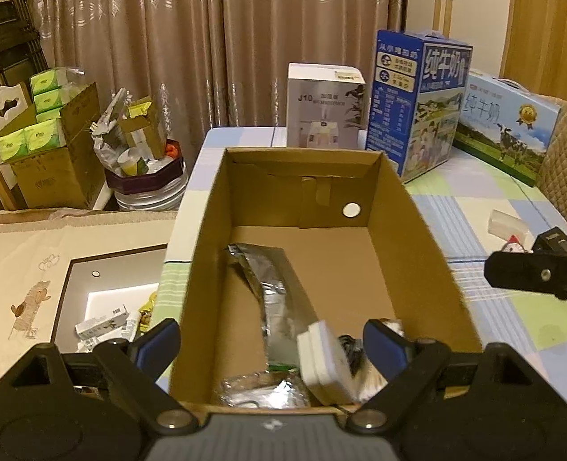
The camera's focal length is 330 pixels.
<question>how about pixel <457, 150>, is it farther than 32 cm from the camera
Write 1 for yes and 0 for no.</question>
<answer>1</answer>
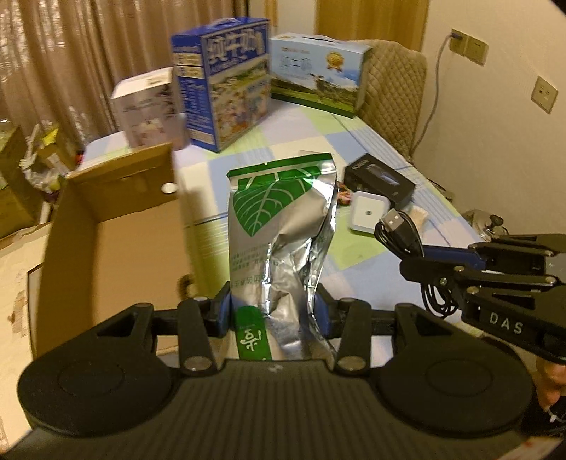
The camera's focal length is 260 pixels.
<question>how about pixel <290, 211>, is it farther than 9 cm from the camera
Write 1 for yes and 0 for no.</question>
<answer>1</answer>
